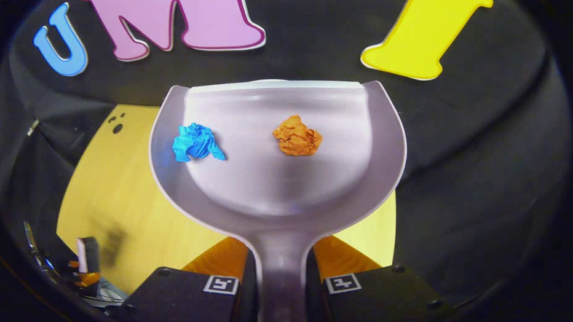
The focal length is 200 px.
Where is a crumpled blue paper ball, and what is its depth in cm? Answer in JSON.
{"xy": [196, 142], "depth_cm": 16.4}
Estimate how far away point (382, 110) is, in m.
0.16
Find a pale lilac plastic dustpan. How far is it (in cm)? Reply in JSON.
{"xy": [277, 186], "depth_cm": 15.3}
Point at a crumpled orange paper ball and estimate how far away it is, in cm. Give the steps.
Pixel: (297, 135)
Edges: (279, 124), (314, 154)
Apparent size = sqrt((314 - 279)^2 + (154 - 124)^2) = 46 px
Real size: about 4.1 cm
Depth = focal length * real size / apparent size = 200 * 4.1 / 46 = 17.8 cm
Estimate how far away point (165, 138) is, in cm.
15.1
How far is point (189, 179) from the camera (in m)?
0.15
